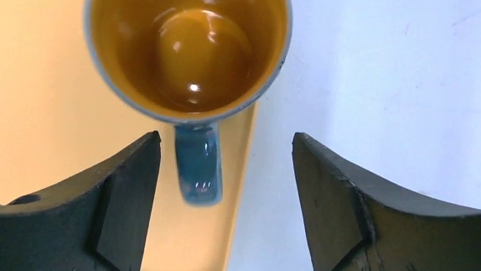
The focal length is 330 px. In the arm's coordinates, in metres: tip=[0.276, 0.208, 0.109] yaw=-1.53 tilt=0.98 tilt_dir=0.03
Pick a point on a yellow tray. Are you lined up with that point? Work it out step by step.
Yellow tray: at (38, 117)
Going straight down, the gripper lands at: (226, 137)
Gap right in the image ≈ -0.138 m
Gap up in the image ≈ 0.016 m
Image right, in the arm's axes = (cos(yaw), sin(yaw)) = (cos(-1.53), sin(-1.53)) = (0.041, -0.999)
Image up, in the arm's axes = (-sin(yaw), cos(yaw)) = (0.999, 0.041)
Move = gap right · image right + gap up · image up = -0.138 · (0.041, -0.999) + 0.016 · (0.999, 0.041) = (0.010, 0.139) m
New position = tip + move = (0.276, 0.208) + (0.010, 0.139) = (0.286, 0.347) m
Length of the move = √(0.010² + 0.139²) = 0.139 m
Lined up (within 0.02 m)? 0.139 ≥ 0.02, so no
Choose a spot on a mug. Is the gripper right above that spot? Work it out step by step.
Mug: at (188, 13)
Going straight down, the gripper lands at: (226, 137)
Gap right in the image ≈ -0.026 m
Gap up in the image ≈ 0.088 m
Image right, in the arm's axes = (cos(yaw), sin(yaw)) = (cos(-1.53), sin(-1.53)) = (0.041, -0.999)
Image up, in the arm's axes = (-sin(yaw), cos(yaw)) = (0.999, 0.041)
Move = gap right · image right + gap up · image up = -0.026 · (0.041, -0.999) + 0.088 · (0.999, 0.041) = (0.087, 0.030) m
New position = tip + move = (0.276, 0.208) + (0.087, 0.030) = (0.363, 0.238) m
Length of the move = √(0.087² + 0.030²) = 0.092 m
Lined up (within 0.02 m)? 0.092 ≥ 0.02, so no
